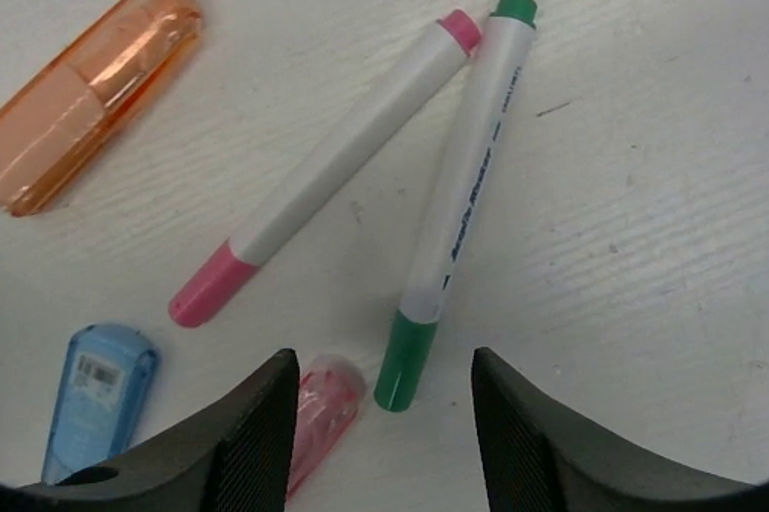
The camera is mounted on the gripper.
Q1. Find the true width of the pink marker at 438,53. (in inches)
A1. 0.5 in.

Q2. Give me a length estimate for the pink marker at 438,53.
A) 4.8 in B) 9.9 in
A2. A

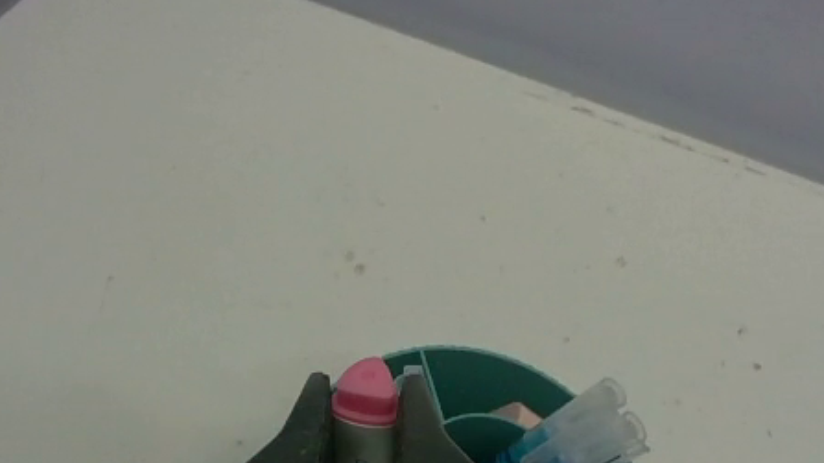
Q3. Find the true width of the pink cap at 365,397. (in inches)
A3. 0.4 in.

